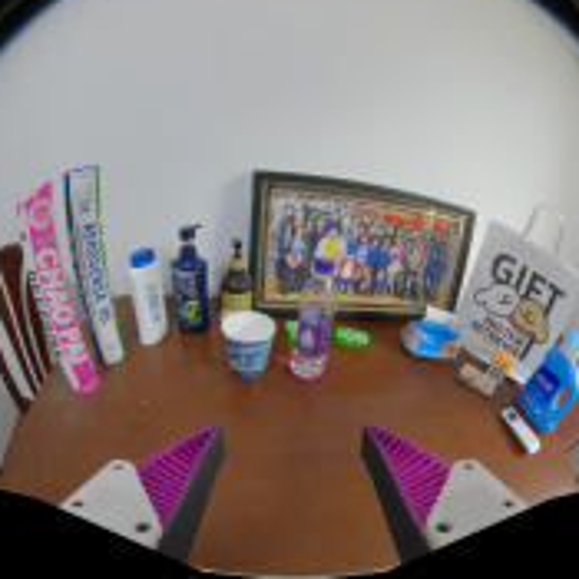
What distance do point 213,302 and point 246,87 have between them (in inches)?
21.92

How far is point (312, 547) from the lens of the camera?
0.835ft

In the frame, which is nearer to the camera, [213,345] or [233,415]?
[233,415]

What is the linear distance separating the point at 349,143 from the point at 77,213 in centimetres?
59.7

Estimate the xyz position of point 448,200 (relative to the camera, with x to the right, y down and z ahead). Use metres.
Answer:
(0.451, -0.269, 0.714)

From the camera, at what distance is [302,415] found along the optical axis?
0.463 metres

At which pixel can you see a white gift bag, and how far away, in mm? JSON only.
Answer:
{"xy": [524, 292], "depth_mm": 523}

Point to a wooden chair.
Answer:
[4,309]

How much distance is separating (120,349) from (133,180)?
409mm

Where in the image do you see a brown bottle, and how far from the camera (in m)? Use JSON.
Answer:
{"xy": [239, 276], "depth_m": 0.594}

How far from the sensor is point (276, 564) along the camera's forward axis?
229 millimetres

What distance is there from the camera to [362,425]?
1.479 feet

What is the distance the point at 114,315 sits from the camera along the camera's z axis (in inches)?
18.90

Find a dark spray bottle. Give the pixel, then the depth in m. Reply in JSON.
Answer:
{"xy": [190, 282], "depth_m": 0.561}

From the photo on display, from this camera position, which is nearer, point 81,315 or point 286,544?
point 286,544

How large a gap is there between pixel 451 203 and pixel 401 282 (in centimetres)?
26.3

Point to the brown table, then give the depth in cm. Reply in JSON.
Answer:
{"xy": [289, 464], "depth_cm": 37.3}

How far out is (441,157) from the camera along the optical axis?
2.146ft

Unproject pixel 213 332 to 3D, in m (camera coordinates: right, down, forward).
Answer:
(-0.175, 0.096, 0.642)

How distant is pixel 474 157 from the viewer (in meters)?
0.653

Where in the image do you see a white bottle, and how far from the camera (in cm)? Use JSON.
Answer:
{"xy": [147, 296], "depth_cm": 53.0}

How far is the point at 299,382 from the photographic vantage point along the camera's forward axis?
533 millimetres

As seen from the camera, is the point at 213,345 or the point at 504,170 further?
the point at 504,170
